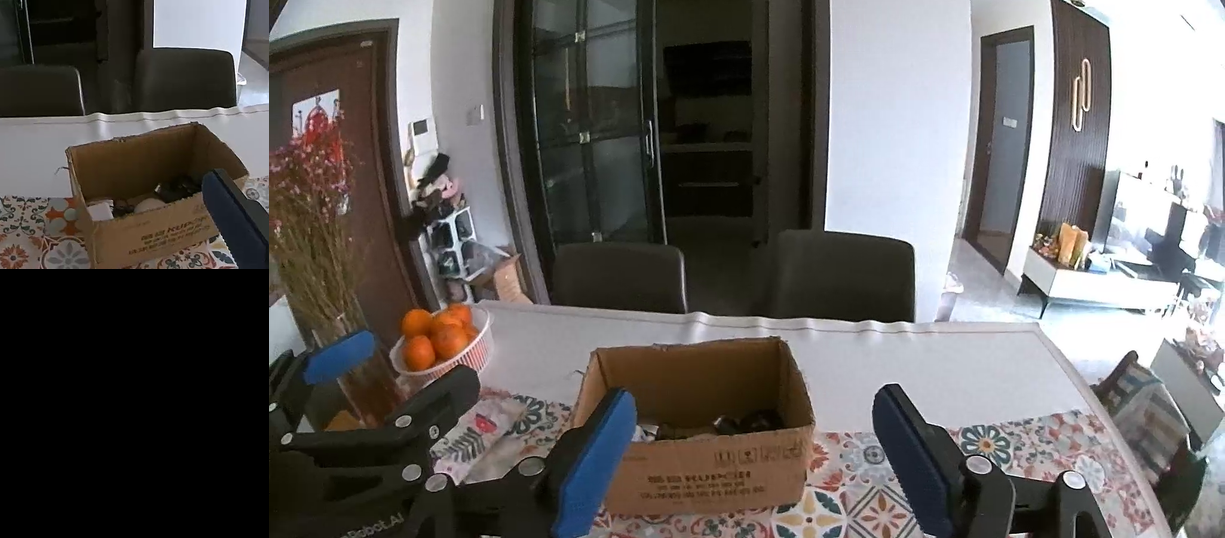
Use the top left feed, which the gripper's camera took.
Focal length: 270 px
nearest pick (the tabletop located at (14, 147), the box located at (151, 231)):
The box.
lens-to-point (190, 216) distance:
36.0 cm.
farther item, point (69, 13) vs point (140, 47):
Point (69, 13).
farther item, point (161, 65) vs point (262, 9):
Point (262, 9).
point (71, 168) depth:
37.1 cm.
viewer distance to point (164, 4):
137.8 cm.
